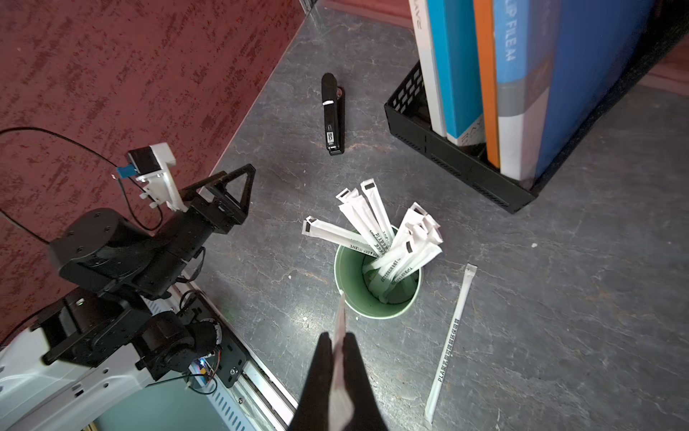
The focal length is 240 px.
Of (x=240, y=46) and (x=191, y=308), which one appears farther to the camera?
(x=240, y=46)

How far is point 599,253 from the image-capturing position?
340mm

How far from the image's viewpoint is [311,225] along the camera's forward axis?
25.9 cm

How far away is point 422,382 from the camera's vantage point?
1.230 feet

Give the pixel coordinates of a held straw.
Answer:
(340, 320)

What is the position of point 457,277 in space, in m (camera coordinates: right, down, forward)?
(0.189, 0.100, 0.391)

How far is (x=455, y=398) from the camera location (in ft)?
1.172

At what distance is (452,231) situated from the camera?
1.336 feet

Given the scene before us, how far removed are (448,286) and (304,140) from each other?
1.304 feet

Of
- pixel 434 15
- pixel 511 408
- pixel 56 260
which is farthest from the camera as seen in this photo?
pixel 511 408

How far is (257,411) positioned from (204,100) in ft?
2.067

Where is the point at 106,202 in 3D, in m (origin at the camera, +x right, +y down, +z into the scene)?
(-0.503, -0.018, 0.519)

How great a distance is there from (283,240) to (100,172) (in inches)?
15.26

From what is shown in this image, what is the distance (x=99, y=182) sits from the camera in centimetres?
49.3

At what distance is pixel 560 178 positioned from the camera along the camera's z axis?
0.374 meters

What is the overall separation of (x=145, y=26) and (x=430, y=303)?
680 millimetres

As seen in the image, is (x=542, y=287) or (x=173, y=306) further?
(x=173, y=306)

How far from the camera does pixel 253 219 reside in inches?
21.49
